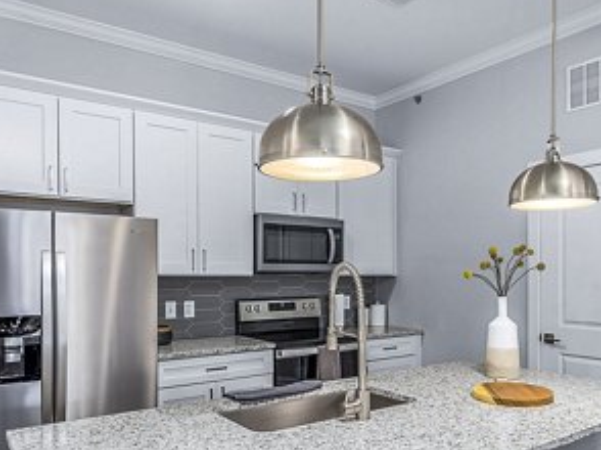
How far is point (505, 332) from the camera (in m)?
2.312
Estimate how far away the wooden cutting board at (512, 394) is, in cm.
194.9
